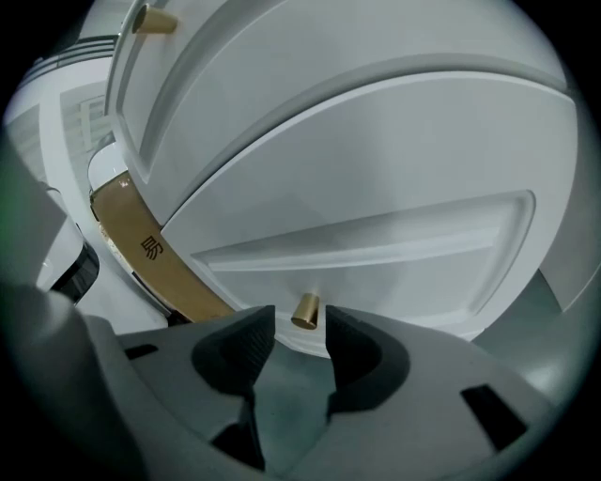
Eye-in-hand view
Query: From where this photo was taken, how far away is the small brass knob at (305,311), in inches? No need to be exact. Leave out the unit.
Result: 4
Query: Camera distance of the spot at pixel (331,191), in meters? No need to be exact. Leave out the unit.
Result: 0.06
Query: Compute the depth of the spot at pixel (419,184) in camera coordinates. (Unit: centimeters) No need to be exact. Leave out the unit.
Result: 5
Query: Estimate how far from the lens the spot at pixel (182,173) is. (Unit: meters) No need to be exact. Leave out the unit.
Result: 0.09
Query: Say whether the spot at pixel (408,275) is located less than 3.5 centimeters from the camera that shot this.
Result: no
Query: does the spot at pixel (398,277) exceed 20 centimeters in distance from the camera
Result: no
